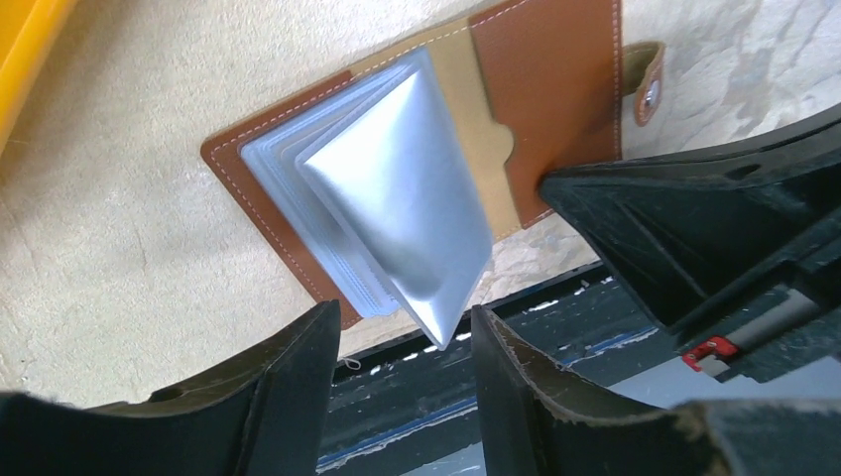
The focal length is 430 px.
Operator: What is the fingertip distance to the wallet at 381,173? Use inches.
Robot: 1.9 in
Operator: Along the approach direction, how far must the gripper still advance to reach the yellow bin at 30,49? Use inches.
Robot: 0.4 in
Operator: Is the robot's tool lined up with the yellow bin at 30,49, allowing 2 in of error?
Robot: no
